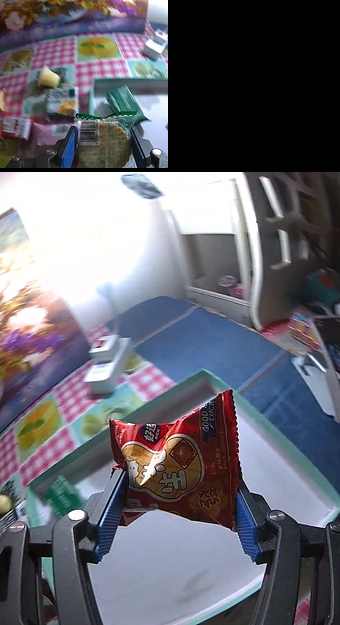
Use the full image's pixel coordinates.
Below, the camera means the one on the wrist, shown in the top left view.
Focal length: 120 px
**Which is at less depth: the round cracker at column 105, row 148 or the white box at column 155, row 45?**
the round cracker

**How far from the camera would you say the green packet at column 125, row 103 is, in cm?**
about 18.9cm

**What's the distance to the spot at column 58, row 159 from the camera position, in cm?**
about 6.7cm

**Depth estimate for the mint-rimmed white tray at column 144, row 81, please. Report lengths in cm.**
about 22.0cm

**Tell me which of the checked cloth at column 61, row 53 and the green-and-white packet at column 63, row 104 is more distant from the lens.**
the checked cloth

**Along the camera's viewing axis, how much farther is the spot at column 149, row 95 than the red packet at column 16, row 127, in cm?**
about 3.5cm

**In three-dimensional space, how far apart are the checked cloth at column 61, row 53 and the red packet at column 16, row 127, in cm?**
about 21.6cm

